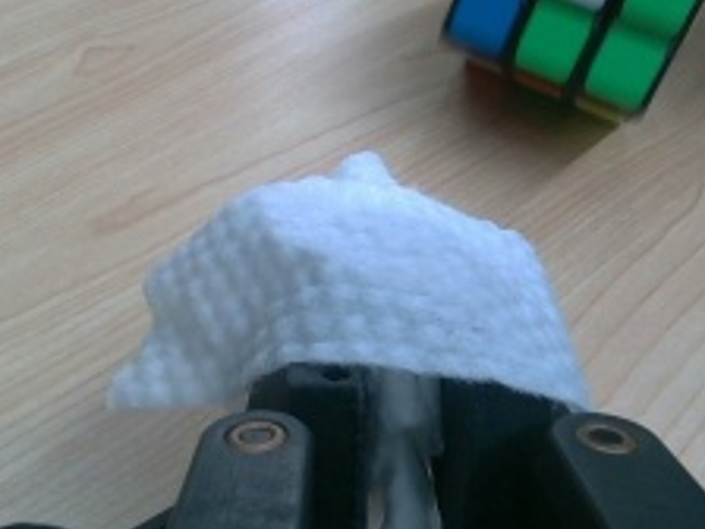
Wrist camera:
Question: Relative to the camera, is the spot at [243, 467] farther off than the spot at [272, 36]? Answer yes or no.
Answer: no

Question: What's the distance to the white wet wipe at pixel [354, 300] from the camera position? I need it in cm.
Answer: 8.7 cm

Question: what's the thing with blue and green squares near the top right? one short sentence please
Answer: it's a rubik's cube style puzzle.

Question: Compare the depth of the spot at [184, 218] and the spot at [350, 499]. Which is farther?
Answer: the spot at [184, 218]

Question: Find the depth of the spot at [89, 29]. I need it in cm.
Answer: 22.0 cm

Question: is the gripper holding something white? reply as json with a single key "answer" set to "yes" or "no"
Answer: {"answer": "yes"}

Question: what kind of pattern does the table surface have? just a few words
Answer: light wood grain

